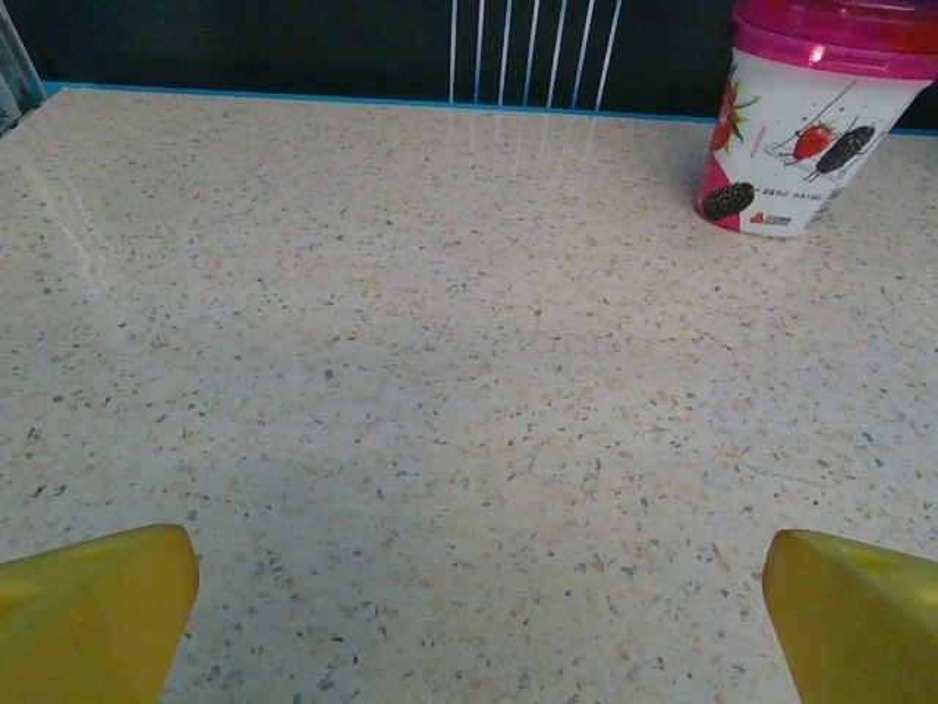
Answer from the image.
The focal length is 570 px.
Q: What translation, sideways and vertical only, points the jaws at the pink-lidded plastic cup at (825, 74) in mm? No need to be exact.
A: 144 millimetres to the right / 69 millimetres up
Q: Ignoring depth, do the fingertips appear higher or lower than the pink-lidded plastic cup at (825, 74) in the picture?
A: lower
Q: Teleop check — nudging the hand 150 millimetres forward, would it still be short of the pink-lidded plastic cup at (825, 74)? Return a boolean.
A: true
